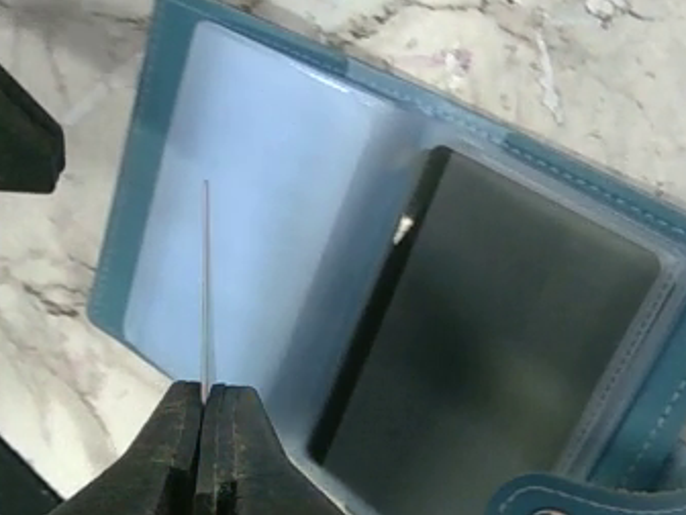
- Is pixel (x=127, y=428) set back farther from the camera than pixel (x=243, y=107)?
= Yep.
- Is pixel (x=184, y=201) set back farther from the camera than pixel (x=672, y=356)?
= Yep.
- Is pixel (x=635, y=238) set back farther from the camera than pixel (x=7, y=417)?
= Nope.
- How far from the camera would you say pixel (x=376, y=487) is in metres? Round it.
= 0.21
